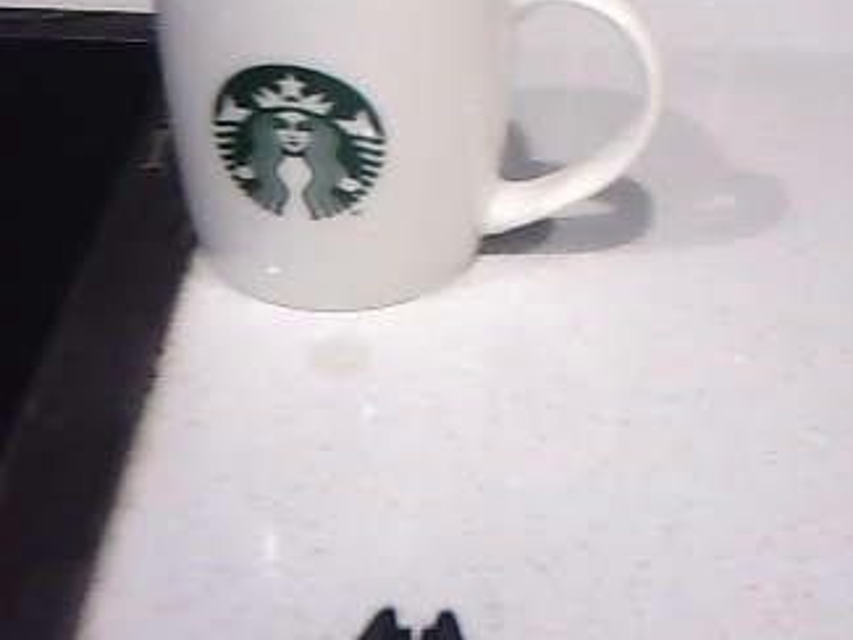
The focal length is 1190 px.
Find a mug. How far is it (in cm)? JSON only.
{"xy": [339, 72], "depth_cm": 25.7}
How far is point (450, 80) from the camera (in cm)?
26.8
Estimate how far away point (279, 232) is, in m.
0.282
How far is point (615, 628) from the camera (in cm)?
21.9
